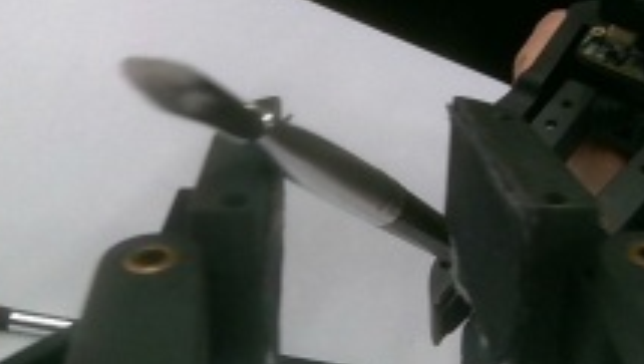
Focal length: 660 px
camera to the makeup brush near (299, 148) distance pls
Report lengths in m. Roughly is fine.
It's 0.08 m away.

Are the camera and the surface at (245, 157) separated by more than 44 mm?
Yes.

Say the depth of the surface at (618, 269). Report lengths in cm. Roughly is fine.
Depth: 7 cm.

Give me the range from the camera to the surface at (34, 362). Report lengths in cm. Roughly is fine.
About 7 cm from the camera.

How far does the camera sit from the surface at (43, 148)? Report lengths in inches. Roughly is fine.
Close to 12 in.

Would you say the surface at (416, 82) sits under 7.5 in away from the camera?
No.

